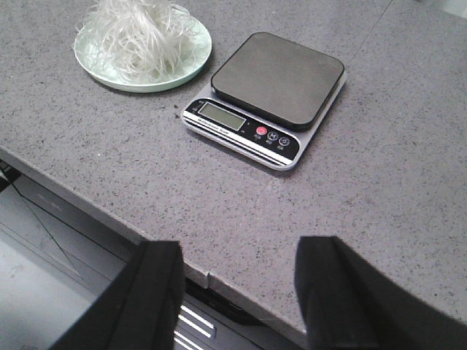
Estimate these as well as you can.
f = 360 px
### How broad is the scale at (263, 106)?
Roughly 14.2 cm.

